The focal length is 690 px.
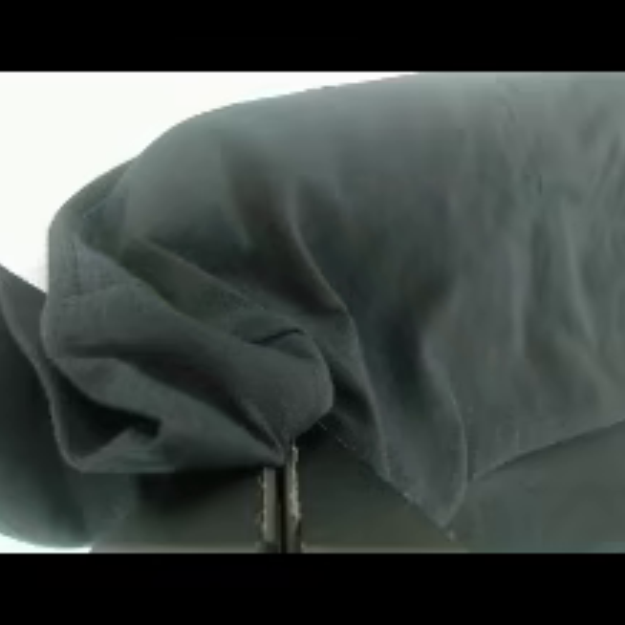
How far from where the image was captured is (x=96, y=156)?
0.623 ft

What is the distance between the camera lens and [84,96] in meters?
0.186

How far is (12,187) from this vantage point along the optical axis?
0.583 ft

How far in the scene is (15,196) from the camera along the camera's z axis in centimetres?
17.8

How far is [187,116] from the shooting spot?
8.05 inches

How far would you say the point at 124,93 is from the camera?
7.57 inches

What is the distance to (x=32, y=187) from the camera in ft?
0.593

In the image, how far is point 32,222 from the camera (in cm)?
18.2

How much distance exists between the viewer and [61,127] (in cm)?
18.3
